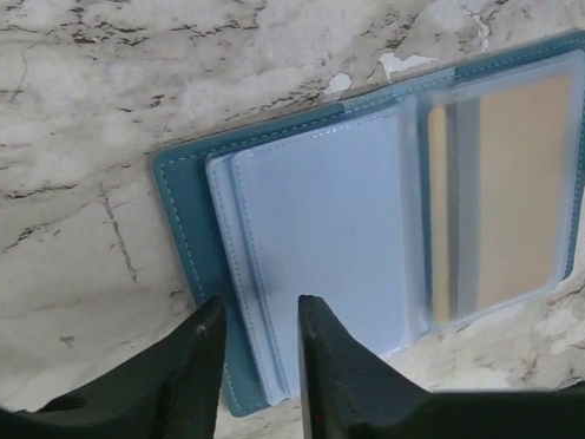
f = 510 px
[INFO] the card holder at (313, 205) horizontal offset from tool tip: right 0.016 m
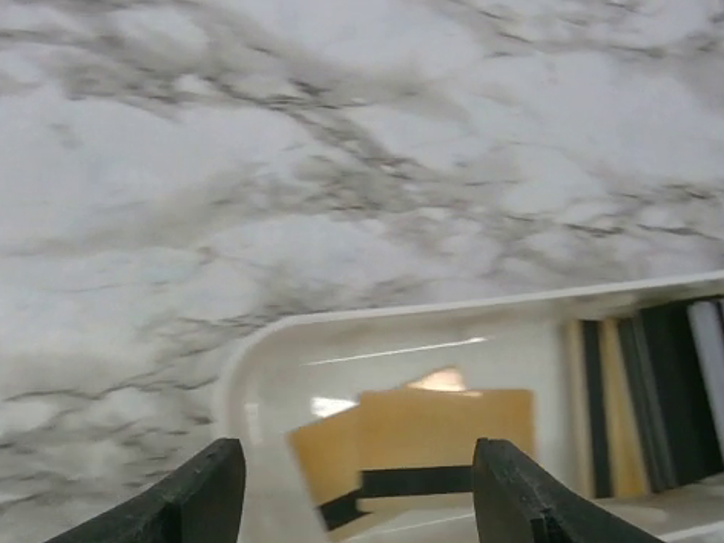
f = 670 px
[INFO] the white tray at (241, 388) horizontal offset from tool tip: left 0.058 m
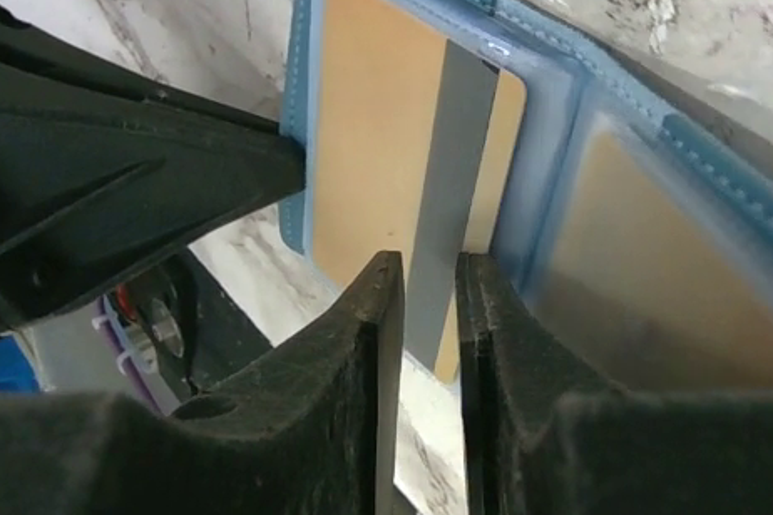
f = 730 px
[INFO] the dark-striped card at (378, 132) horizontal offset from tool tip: left 0.012 m
